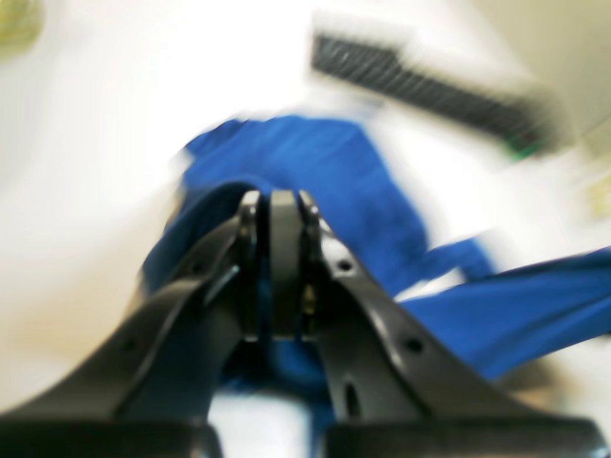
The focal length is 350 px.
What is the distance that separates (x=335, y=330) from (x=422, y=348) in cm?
2.4

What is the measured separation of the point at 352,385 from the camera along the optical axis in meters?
0.076

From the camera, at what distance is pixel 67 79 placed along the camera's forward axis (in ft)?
1.181

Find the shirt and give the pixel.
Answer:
[319,166]

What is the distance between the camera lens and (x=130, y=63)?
400mm

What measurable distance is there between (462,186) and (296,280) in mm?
437

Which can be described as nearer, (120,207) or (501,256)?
(120,207)

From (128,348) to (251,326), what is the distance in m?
0.046

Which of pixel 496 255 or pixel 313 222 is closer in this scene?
pixel 313 222

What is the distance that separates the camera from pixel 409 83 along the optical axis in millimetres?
575

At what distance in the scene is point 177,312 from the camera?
6.8 centimetres

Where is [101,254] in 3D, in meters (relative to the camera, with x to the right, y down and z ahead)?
(-0.168, 0.021, 0.271)

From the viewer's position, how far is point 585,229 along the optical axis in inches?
19.87

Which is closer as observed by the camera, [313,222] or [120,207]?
[313,222]

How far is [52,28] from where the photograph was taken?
39.5 cm

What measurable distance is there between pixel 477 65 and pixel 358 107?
0.325 metres

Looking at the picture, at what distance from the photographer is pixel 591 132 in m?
0.633

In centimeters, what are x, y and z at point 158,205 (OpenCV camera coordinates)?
(-13.7, -2.2, 31.1)
